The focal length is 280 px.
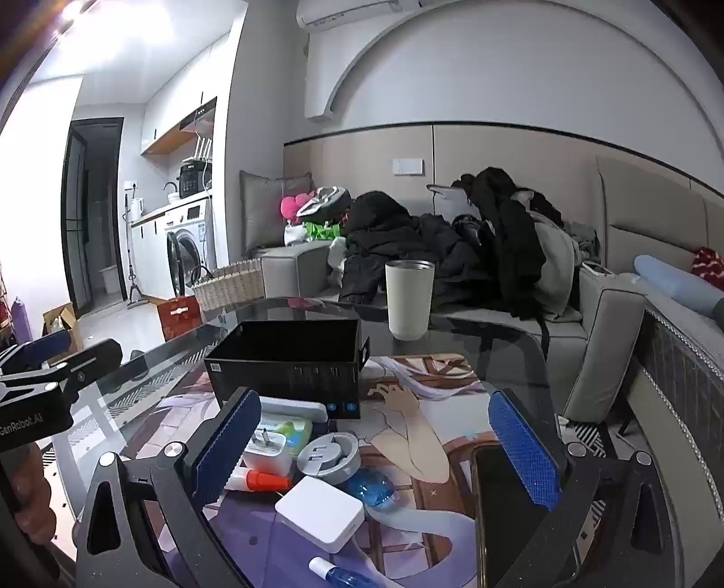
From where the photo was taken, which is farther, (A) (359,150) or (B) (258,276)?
(A) (359,150)

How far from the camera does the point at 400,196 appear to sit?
1.449 m

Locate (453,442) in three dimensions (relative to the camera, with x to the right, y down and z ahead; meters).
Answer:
(0.080, 0.131, 0.254)

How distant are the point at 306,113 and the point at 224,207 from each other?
835mm

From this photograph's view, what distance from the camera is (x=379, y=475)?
0.205 meters

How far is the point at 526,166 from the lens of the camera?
1140 millimetres

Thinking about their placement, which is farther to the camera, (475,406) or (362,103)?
(362,103)

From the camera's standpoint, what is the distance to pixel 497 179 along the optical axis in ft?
3.275

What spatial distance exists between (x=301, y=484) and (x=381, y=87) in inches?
74.07

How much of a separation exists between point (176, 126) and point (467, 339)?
2782 millimetres

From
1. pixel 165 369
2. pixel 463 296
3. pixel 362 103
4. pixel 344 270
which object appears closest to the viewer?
pixel 165 369

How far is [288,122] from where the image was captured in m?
1.568

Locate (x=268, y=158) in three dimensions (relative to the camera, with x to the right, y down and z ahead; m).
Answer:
(-0.695, -1.012, 1.512)

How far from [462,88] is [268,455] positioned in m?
1.762

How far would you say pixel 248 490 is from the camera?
18.0 cm

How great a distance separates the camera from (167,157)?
2119mm

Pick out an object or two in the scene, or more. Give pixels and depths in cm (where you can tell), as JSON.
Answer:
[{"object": "white square box", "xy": [321, 511], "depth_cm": 16.0}, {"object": "grey round reel", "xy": [327, 455], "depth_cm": 21.2}, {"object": "dark phone", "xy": [490, 511], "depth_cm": 16.4}, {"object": "blue spray bottle", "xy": [343, 576]}]

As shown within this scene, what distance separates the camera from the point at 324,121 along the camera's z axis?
1486 mm
